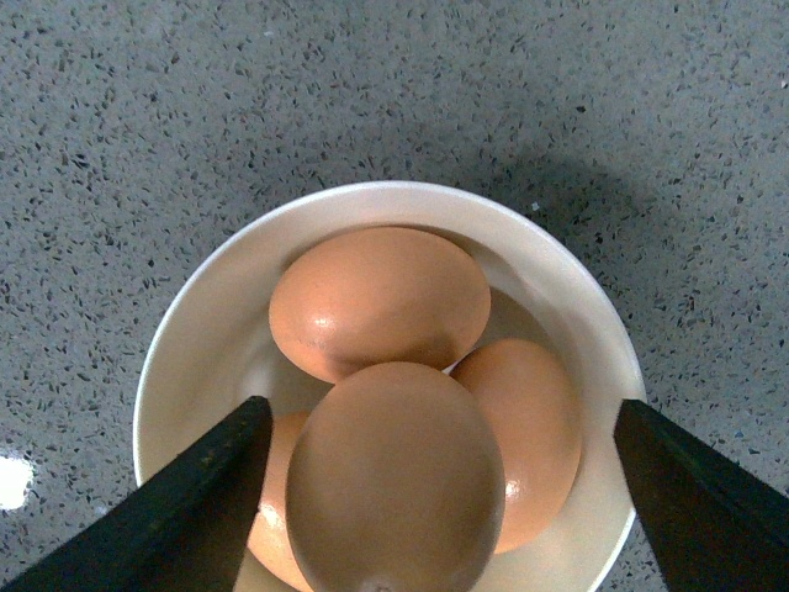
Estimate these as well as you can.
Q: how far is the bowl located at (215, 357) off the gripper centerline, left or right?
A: Lining my fingers up with the bowl located at (215, 357) takes a sideways move of 0.056 m to the left.
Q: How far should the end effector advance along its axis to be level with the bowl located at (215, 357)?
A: The remaining forward travel before the fingers are even with the bowl located at (215, 357) is 0.030 m.
